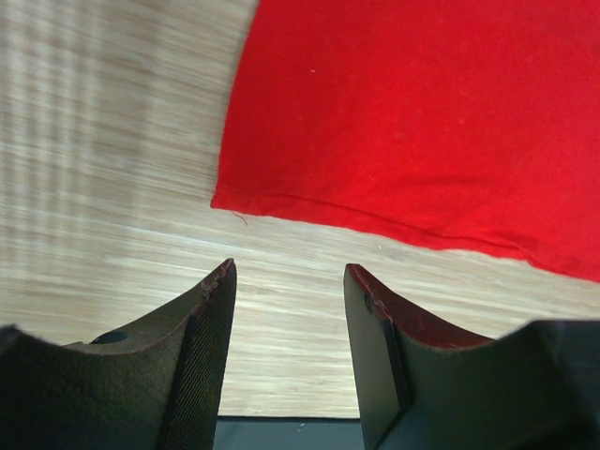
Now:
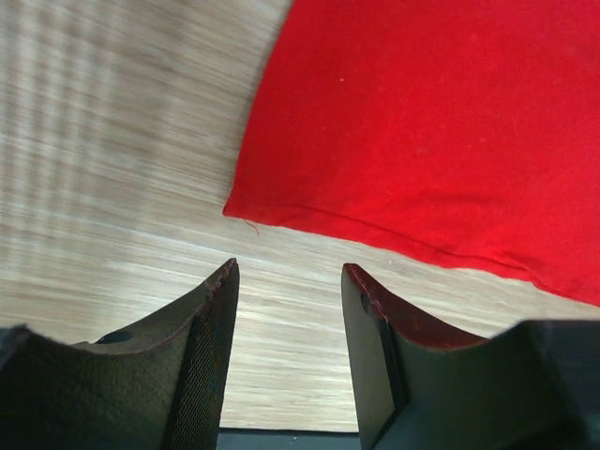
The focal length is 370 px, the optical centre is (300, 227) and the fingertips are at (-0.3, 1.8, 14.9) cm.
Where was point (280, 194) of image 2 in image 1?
[264, 185]
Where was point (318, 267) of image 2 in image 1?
[309, 255]
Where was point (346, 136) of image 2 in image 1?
[323, 125]
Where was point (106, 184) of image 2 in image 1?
[99, 183]
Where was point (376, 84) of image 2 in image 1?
[347, 73]
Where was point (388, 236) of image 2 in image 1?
[375, 221]
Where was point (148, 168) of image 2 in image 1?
[137, 166]
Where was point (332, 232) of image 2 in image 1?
[319, 219]
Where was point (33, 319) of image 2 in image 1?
[42, 315]
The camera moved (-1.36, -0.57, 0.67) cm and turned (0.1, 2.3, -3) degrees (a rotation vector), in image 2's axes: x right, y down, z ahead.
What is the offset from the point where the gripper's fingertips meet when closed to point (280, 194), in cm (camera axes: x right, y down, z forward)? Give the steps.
In image 1: (264, 185)
Lens distortion: small
Without the rotation = (264, 185) rotated by (-0.1, -2.3, 3) degrees = (251, 183)
Disparity in x = 251 - 280 = -29 px
Pixels from centre = 251 - 300 = -49 px
Depth = (focal length * move right - pixels from centre * move ahead) / disparity = (370 * (-1.36) - (-49) * 0.67) / (-29) = (-503.2 - (-32.83)) / (-29) = -470.37 / (-29) = 16.2 cm
Right of the camera = (x - centre x) * depth / focal length = (280 - 300) * 16.2 / 370 = -0.9 cm
Down from the camera = (y - centre y) * depth / focal length = (194 - 227) * 16.2 / 370 = -1.4 cm
Offset = (right, down, depth) - fingertips = (-0.9, -1.4, 16.2) - (-0.3, 1.8, 14.9) = (-0.6, -3.2, 1.3) cm
Is that point where the fingertips would close? no
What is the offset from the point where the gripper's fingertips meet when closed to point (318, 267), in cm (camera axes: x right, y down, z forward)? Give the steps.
In image 1: (309, 255)
Lens distortion: small
Without the rotation = (309, 255) rotated by (-0.1, -2.3, 3) degrees = (293, 256)
Disparity in x = 293 - 318 = -25 px
Pixels from centre = 293 - 300 = -7 px
Depth = (focal length * move right - pixels from centre * move ahead) / disparity = (370 * (-1.36) - (-7) * 0.67) / (-25) = (-503.2 - (-4.69)) / (-25) = -498.51 / (-25) = 19.9 cm
Right of the camera = (x - centre x) * depth / focal length = (318 - 300) * 19.9 / 370 = 1.0 cm
Down from the camera = (y - centre y) * depth / focal length = (267 - 227) * 19.9 / 370 = 2.2 cm
Offset = (right, down, depth) - fingertips = (1.0, 2.2, 19.9) - (-0.3, 1.8, 14.9) = (1.3, 0.4, 5.0) cm
Is that point where the fingertips would close? no
